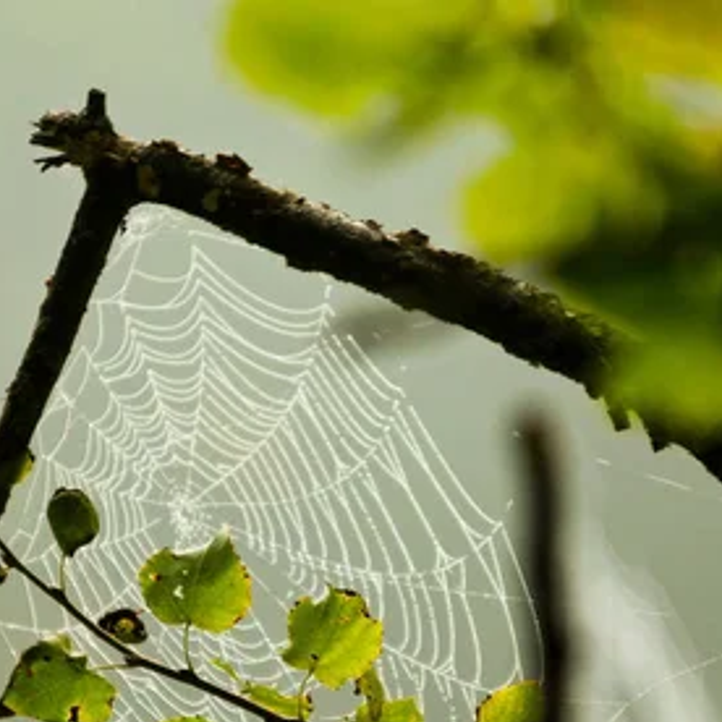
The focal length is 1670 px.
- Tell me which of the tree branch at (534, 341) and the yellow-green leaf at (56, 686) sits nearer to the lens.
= yellow-green leaf
